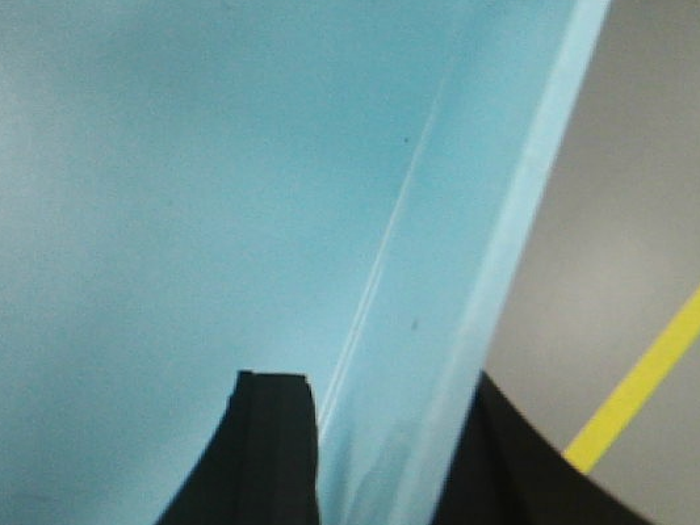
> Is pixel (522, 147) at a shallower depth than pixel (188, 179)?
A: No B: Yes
B
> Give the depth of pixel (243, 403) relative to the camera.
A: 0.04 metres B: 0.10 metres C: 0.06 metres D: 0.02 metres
B
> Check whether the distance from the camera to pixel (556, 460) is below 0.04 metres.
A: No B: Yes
A
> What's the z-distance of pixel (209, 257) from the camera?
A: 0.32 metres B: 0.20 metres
B
